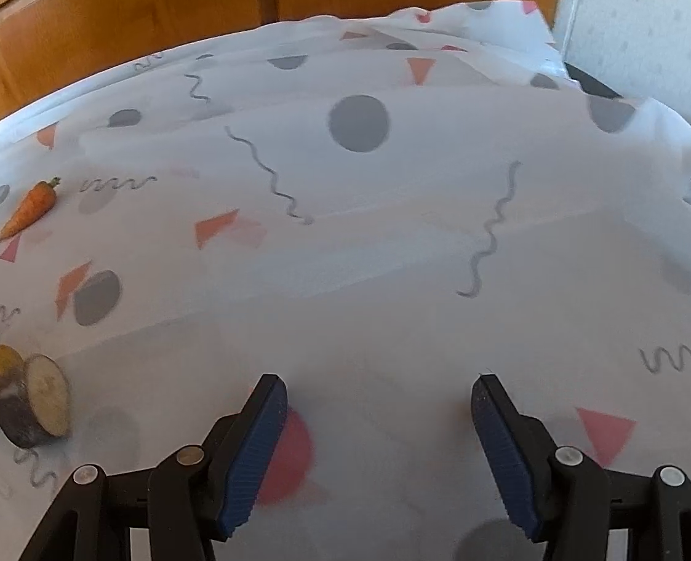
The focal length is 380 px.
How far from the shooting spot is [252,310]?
147 millimetres

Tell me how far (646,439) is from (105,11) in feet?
1.700

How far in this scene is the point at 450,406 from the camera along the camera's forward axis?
0.392 ft

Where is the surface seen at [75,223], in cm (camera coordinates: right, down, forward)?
(-17.0, -3.5, 19.1)

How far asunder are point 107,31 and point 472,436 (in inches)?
17.93

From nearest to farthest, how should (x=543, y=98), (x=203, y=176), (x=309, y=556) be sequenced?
1. (x=309, y=556)
2. (x=543, y=98)
3. (x=203, y=176)

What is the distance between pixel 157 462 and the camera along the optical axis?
11.0cm

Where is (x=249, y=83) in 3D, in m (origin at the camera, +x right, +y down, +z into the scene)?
(-0.071, -0.140, 0.239)

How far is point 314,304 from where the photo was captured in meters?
0.147

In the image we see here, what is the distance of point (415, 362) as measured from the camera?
13.0 cm

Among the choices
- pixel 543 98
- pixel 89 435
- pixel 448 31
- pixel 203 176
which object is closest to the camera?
pixel 89 435

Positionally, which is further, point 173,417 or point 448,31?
point 448,31

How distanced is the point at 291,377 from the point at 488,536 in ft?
0.281

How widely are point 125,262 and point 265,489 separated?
0.423 ft

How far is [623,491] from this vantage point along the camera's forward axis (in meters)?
0.057

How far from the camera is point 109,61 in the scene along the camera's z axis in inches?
11.70

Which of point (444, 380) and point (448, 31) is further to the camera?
point (448, 31)

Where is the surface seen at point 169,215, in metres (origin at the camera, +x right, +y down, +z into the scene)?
(-0.096, -0.035, 0.187)

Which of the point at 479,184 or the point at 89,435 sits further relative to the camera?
the point at 479,184

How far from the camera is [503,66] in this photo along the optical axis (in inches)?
10.65

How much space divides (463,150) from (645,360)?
5.24 inches

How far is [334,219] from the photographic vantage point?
17.5 centimetres

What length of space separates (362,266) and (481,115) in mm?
97
